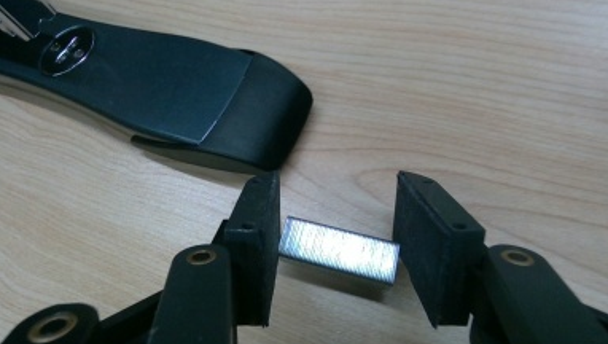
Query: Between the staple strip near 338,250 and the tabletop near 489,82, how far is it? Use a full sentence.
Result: A straight line from the tabletop near 489,82 to the staple strip near 338,250 would be 0.100 metres long.
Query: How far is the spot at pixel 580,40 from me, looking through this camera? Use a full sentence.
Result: From the lens, the spot at pixel 580,40 is about 0.140 metres away.
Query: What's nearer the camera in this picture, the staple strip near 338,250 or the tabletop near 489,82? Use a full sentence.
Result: Depth-wise, of the staple strip near 338,250 and the tabletop near 489,82, the nearer is the staple strip.
